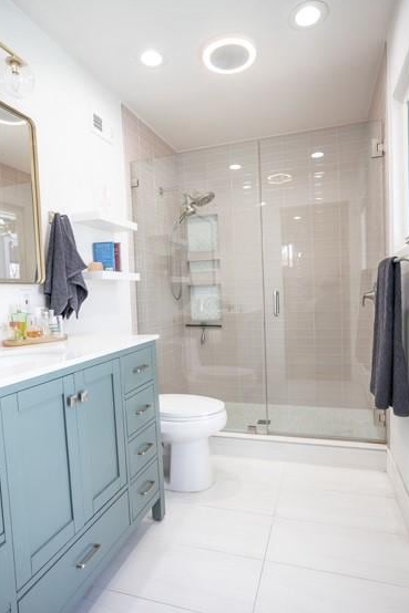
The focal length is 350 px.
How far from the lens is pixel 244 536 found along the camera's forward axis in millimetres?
1567

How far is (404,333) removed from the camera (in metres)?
1.61

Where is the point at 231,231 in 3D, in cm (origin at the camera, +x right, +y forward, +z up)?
(23, 303, 64)

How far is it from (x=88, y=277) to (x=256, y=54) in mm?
1604

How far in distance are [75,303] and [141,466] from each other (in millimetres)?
890

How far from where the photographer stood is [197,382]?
3.12 meters

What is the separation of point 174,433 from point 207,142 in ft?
8.21

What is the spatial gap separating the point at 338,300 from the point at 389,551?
5.83ft

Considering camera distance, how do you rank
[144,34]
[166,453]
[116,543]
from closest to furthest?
[116,543]
[144,34]
[166,453]

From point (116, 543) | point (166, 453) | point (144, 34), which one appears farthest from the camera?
point (166, 453)

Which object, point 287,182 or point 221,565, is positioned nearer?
point 221,565

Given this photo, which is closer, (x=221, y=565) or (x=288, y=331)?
(x=221, y=565)

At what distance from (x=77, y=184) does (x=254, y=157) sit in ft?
4.92

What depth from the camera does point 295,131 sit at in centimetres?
297

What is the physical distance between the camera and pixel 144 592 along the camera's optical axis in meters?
1.29

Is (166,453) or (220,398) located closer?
(166,453)

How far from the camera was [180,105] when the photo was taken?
256 centimetres

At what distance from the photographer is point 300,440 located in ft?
7.49

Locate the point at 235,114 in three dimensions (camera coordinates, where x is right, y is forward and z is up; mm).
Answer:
(238, 2699, 1452)

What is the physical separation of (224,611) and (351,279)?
7.57ft

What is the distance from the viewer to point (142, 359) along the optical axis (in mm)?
1559

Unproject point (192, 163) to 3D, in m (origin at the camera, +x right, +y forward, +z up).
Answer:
(-0.10, 3.11, 1.25)

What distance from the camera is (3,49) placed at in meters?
1.57
